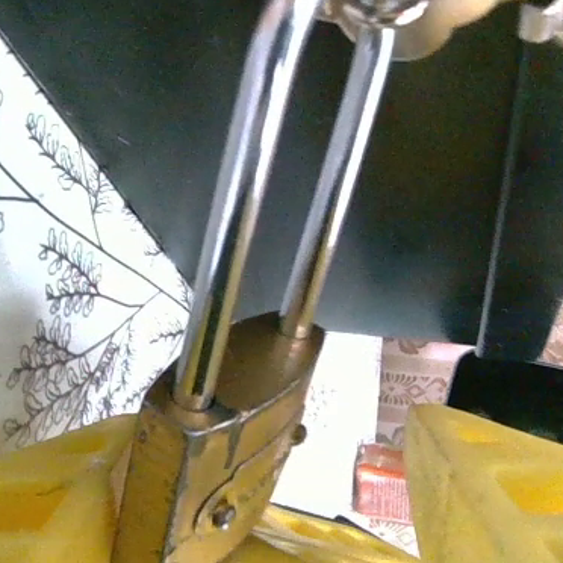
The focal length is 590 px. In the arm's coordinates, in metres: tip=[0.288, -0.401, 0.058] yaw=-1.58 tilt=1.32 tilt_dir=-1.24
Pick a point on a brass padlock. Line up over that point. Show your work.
Brass padlock: pixel (220, 463)
Spot straight below the gripper: (67, 411)
Error right in the image ≈ -0.024 m, ignoring height (the point only appears right of the landing spot because of the viewpoint)
Error up in the image ≈ 0.009 m, ignoring height (the point only appears below the landing spot because of the viewpoint)
Image right, in the arm's axes = (cos(yaw), sin(yaw)) = (cos(-1.58), sin(-1.58)) = (-0.009, -1.000)
Image up, in the arm's axes = (-sin(yaw), cos(yaw)) = (1.000, -0.009)
Move = error right × image right + error up × image up = -0.024 × (-0.009, -1.000) + 0.009 × (1.000, -0.009) = (0.009, 0.024) m
Target = tip + move = (0.288, -0.401) + (0.009, 0.024) = (0.297, -0.377) m
Distance to move = √(0.009² + 0.024²) = 0.026 m
Lined up already (within 0.02 m)? 0.026 ≥ 0.02, so no
